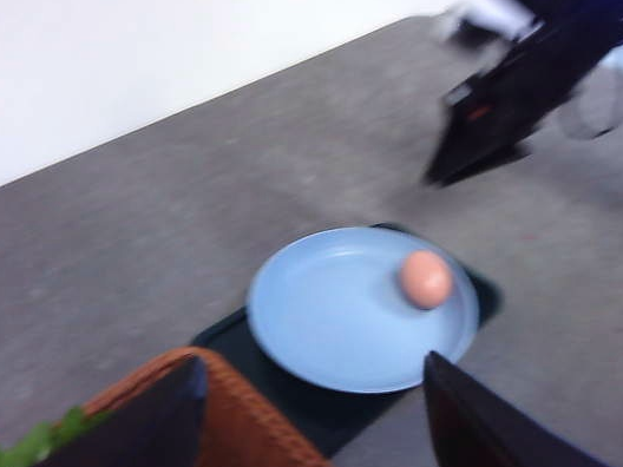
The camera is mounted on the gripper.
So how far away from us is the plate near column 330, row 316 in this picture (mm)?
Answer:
506
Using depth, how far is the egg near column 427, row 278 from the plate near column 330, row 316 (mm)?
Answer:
98
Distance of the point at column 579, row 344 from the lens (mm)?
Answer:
474
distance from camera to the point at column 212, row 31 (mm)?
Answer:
817
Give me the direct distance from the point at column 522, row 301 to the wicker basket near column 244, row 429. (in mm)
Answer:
295
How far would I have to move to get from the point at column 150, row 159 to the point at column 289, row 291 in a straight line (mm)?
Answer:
341
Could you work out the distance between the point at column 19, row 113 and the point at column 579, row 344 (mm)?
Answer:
695
